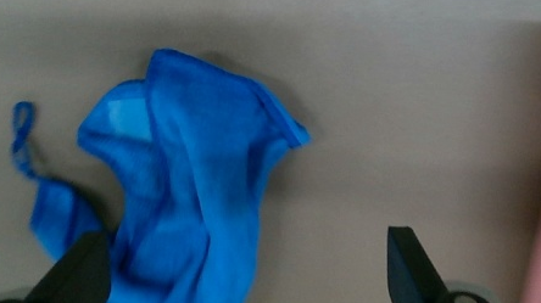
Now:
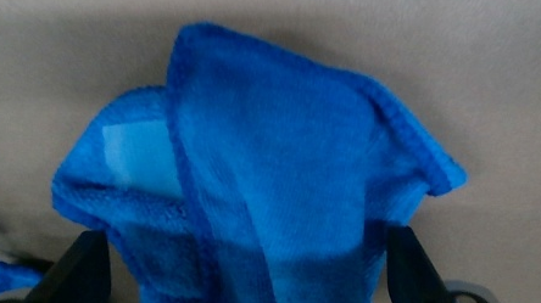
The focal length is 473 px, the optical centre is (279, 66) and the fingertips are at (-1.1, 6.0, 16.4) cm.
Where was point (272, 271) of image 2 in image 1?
[196, 180]
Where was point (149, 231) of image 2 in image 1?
[132, 161]
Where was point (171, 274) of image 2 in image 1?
[143, 184]
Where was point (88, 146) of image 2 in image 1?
[99, 112]
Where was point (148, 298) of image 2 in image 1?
[129, 199]
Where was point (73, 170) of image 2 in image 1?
[90, 126]
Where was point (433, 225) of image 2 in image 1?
[297, 164]
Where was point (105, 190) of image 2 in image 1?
[108, 137]
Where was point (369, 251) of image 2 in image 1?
[254, 175]
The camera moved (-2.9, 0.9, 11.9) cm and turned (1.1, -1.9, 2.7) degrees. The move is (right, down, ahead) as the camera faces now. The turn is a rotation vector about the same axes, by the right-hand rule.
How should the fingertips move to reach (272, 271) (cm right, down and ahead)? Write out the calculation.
Same point in image 1: (196, 180)
Lens distortion: small
With the camera's turn undone = (196, 180) rotated by (-1.1, 1.9, -2.7) degrees = (217, 192)
Parallax in y = 192 - 271 = -79 px
Pixels from centre = 192 - 66 = 126 px
Depth = (focal length × move down - pixels from centre × move ahead) / parallax = (473 × 0.9 - 126 × 11.9) / (-79) = (425.7 - 1499.4) / (-79) = -1073.7 / (-79) = 13.6 cm
Right of the camera = (x - centre x) × depth / focal length = (272 - 279) × 13.6 / 473 = -0.2 cm
Down from the camera = (y - centre y) × depth / focal length = (271 - 66) × 13.6 / 473 = 5.9 cm
From the fingertips = (right, down, depth) - fingertips = (-0.2, 5.9, 13.6) - (-1.1, 6.0, 16.4) = (0.9, -0.1, -2.8) cm
Would the fingertips close on that exact spot? maybe
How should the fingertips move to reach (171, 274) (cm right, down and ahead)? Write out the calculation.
Same point in image 1: (143, 184)
Lens distortion: small
With the camera's turn undone = (143, 184) rotated by (-1.1, 1.9, -2.7) degrees = (165, 199)
Parallax in y = 199 - 274 = -75 px
Pixels from centre = 199 - 66 = 133 px
Depth = (focal length × move down - pixels from centre × move ahead) / parallax = (473 × 0.9 - 133 × 11.9) / (-75) = (425.7 - 1582.7) / (-75) = -1157 / (-75) = 15.4 cm
Right of the camera = (x - centre x) × depth / focal length = (171 - 279) × 15.4 / 473 = -3.5 cm
Down from the camera = (y - centre y) × depth / focal length = (274 - 66) × 15.4 / 473 = 6.8 cm
From the fingertips = (right, down, depth) - fingertips = (-3.5, 6.8, 15.4) - (-1.1, 6.0, 16.4) = (-2.4, 0.8, -1.0) cm
Would the fingertips close on that exact spot? maybe
